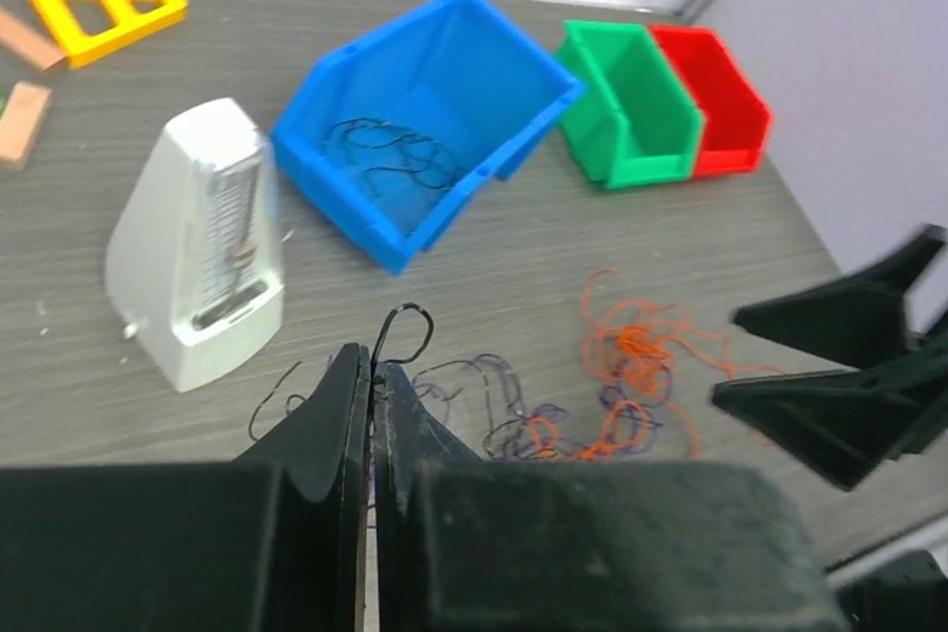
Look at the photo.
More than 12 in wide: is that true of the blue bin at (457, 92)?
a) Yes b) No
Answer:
b
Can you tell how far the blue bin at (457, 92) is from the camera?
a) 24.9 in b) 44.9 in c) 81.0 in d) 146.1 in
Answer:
a
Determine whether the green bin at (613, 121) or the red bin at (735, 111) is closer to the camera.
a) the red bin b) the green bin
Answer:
b
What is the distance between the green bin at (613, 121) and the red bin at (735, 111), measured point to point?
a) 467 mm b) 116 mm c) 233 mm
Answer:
c
